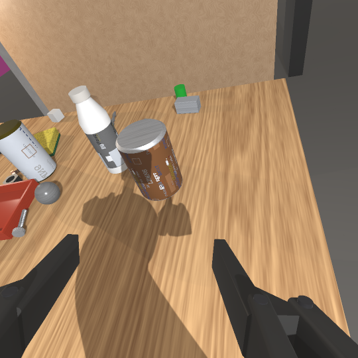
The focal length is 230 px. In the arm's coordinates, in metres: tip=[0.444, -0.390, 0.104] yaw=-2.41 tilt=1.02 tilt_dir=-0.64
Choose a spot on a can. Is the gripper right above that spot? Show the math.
Can: at (150, 158)
Where the gripper would land if lowered straight down: (199, 325)
Gap right in the picture ~ -0.034 m
Gap up in the picture ~ 0.174 m
Picture right, in the arm's axes = (cos(yaw), sin(yaw)) = (cos(-2.41), sin(-2.41)) = (-0.744, -0.668)
Picture up, in the arm's axes = (-sin(yaw), cos(yaw)) = (0.668, -0.744)
Move = gap right * picture right + gap up * picture up = -0.034 * (-0.744, -0.668) + 0.174 * (0.668, -0.744) = (0.142, -0.107) m
Target = tip + move = (0.444, -0.390) + (0.142, -0.107) = (0.586, -0.497) m
Length of the move = sqrt(0.142**2 + (-0.107)**2) = 0.178 m
Lined up (within 0.02 m)? 0.178 >= 0.02, so no
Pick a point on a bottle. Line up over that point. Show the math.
Bottle: at (98, 128)
Where the gripper would land if lowered straight down: (199, 325)
Gap right in the picture ~ -0.127 m
Gap up in the picture ~ 0.263 m
Picture right, in the arm's axes = (cos(yaw), sin(yaw)) = (cos(-2.41), sin(-2.41)) = (-0.744, -0.668)
Picture up, in the arm's axes = (-sin(yaw), cos(yaw)) = (0.668, -0.744)
Move = gap right * picture right + gap up * picture up = -0.127 * (-0.744, -0.668) + 0.263 * (0.668, -0.744) = (0.270, -0.111) m
Target = tip + move = (0.444, -0.390) + (0.270, -0.111) = (0.714, -0.501) m
Length of the move = sqrt(0.270**2 + (-0.111)**2) = 0.292 m
Lined up already (within 0.02 m)? 0.292 >= 0.02, so no
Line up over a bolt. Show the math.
Bolt: at (19, 230)
Where the gripper would land if lowered straight down: (199, 325)
Gap right in the picture ~ -0.291 m
Gap up in the picture ~ 0.149 m
Picture right, in the arm's axes = (cos(yaw), sin(yaw)) = (cos(-2.41), sin(-2.41)) = (-0.744, -0.668)
Picture up, in the arm's axes = (-sin(yaw), cos(yaw)) = (0.668, -0.744)
Move = gap right * picture right + gap up * picture up = -0.291 * (-0.744, -0.668) + 0.149 * (0.668, -0.744) = (0.316, 0.084) m
Target = tip + move = (0.444, -0.390) + (0.316, 0.084) = (0.760, -0.306) m
Length of the move = sqrt(0.316**2 + 0.084**2) = 0.327 m
Lined up already (within 0.02 m)? 0.327 >= 0.02, so no
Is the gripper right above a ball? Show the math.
Ball: at (47, 193)
Where the gripper would land if lowered straight down: (199, 325)
Gap right in the picture ~ -0.249 m
Gap up in the picture ~ 0.208 m
Picture right, in the arm's axes = (cos(yaw), sin(yaw)) = (cos(-2.41), sin(-2.41)) = (-0.744, -0.668)
Picture up, in the arm's axes = (-sin(yaw), cos(yaw)) = (0.668, -0.744)
Move = gap right * picture right + gap up * picture up = -0.249 * (-0.744, -0.668) + 0.208 * (0.668, -0.744) = (0.324, 0.012) m
Target = tip + move = (0.444, -0.390) + (0.324, 0.012) = (0.768, -0.378) m
Length of the move = sqrt(0.324**2 + 0.012**2) = 0.324 m
Lined up (within 0.02 m)? 0.324 >= 0.02, so no
